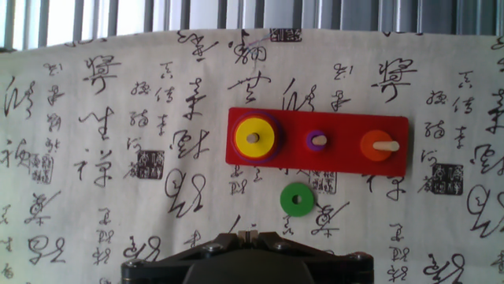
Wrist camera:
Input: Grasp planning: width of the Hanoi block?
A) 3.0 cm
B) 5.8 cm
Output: B)
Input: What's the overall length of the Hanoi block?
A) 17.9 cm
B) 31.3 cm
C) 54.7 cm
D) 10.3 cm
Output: A)
